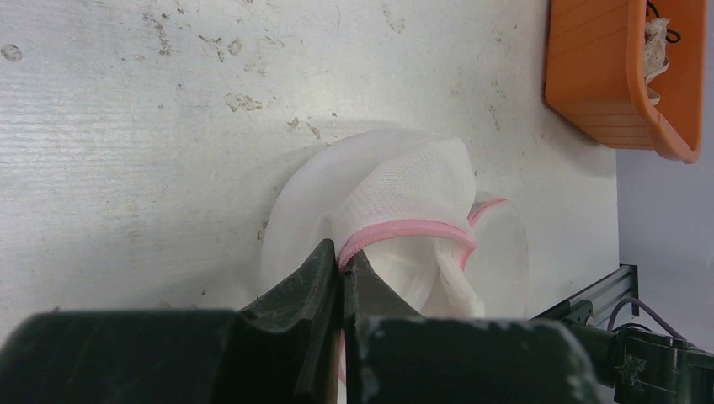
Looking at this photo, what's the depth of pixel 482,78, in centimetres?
36.7 centimetres.
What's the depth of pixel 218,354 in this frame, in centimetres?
3.4 centimetres.
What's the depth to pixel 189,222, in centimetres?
19.8 centimetres.
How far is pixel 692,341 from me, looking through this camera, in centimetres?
59.2 centimetres.
